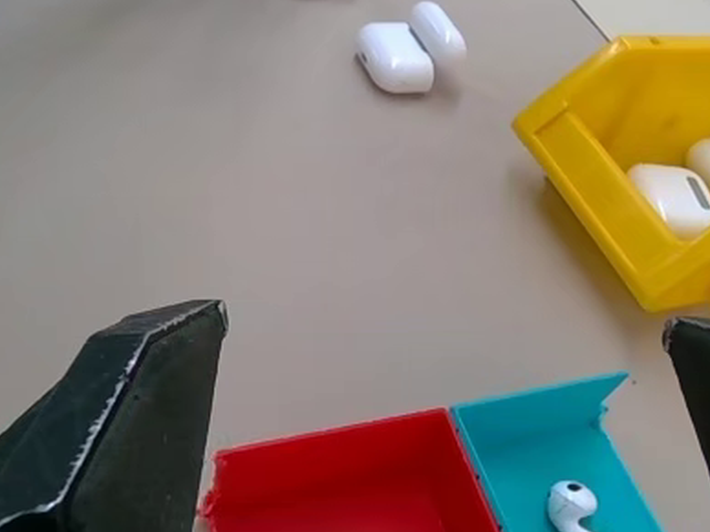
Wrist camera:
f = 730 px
I'd like the distance from the camera to pixel column 143, row 68.
=> 37 centimetres
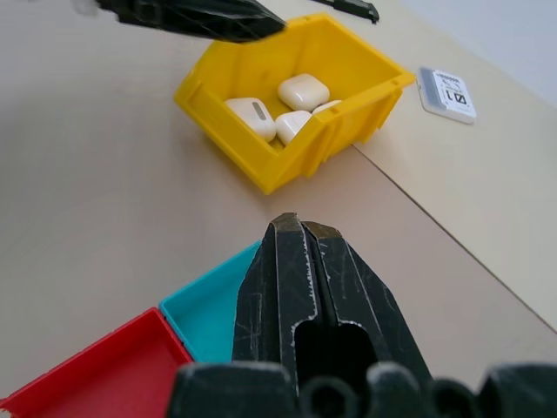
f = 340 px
I'd like the distance from the camera to pixel column 220, row 218.
=> 26 centimetres
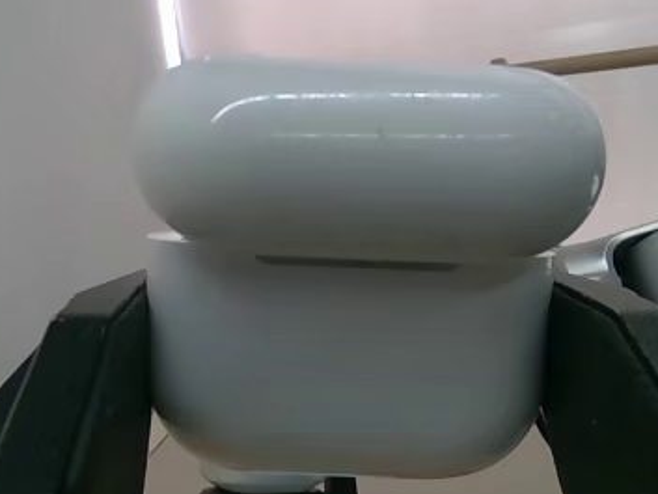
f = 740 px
I'd like the distance from the camera to pixel column 636, row 317.
=> 8 centimetres
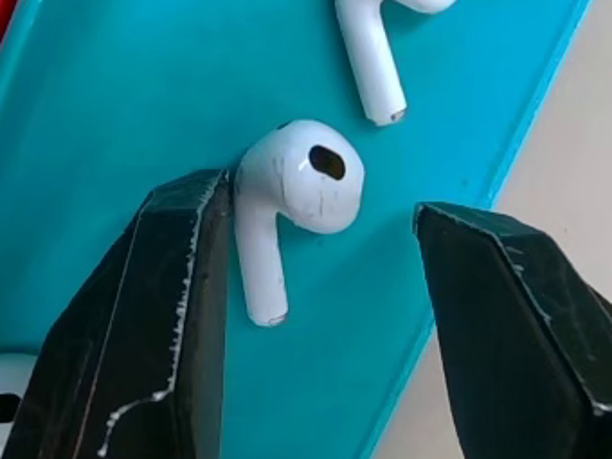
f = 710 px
I'd like the distance from the camera to pixel column 463, row 42.
=> 11 centimetres
